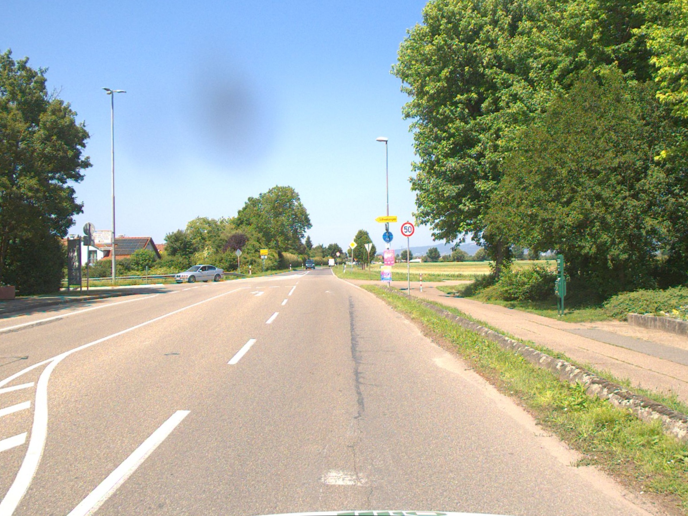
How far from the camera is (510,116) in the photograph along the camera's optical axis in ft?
94.3

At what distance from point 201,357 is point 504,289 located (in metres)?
20.8

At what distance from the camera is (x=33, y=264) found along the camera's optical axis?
34740 millimetres

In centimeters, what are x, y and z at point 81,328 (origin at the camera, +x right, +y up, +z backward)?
(-604, -154, -1609)

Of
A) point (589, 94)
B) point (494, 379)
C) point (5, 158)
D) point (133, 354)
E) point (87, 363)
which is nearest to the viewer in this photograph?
point (494, 379)

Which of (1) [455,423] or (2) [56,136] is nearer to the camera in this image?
(1) [455,423]

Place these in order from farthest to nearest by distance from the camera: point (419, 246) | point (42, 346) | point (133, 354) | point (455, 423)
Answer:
point (419, 246) → point (42, 346) → point (133, 354) → point (455, 423)

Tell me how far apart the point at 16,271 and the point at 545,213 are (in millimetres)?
25792

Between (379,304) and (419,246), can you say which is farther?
(419,246)

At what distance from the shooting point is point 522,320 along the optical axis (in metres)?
18.6

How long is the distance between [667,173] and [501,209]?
202 inches

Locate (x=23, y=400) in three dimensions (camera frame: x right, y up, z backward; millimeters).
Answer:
(-3454, -1460, -7550)

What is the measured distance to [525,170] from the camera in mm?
22388

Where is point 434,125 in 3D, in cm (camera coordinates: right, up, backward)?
(426, 590, -3247)

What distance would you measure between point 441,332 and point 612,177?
9697 mm

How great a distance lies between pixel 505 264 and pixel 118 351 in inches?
976

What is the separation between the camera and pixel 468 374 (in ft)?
29.7

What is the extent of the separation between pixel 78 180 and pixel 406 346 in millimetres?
29912

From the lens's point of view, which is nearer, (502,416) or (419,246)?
(502,416)

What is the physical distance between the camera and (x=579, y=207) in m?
20.9

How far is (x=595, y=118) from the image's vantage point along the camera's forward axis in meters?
21.0

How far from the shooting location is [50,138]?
31.8 m

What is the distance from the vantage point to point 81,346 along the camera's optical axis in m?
12.4
